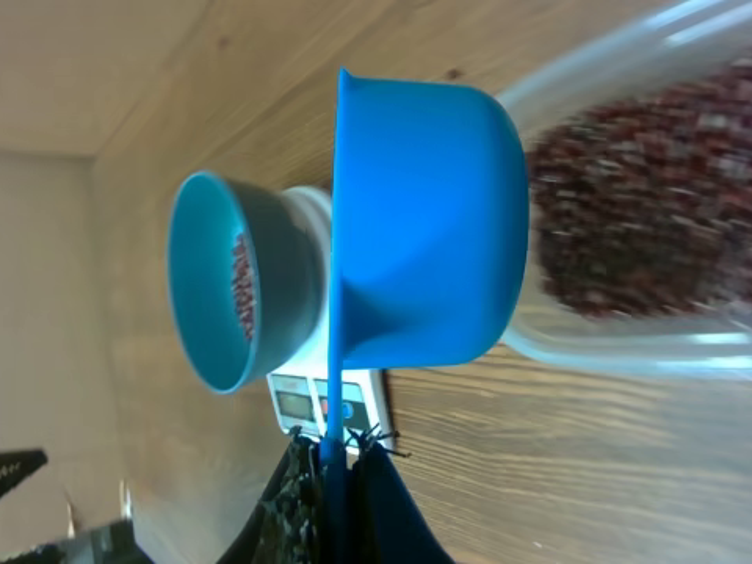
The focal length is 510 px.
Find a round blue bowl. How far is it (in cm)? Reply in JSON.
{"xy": [287, 312], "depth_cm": 34.2}
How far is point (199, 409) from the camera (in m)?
0.695
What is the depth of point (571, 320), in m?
0.235
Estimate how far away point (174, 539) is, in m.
0.826
